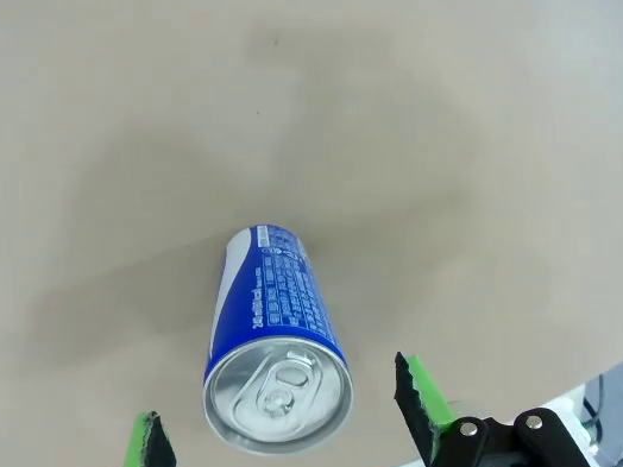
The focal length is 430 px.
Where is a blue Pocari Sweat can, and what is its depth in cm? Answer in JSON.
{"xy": [277, 393], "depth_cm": 13.7}
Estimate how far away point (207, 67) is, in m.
0.220
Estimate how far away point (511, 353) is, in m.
0.291
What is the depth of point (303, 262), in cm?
20.1
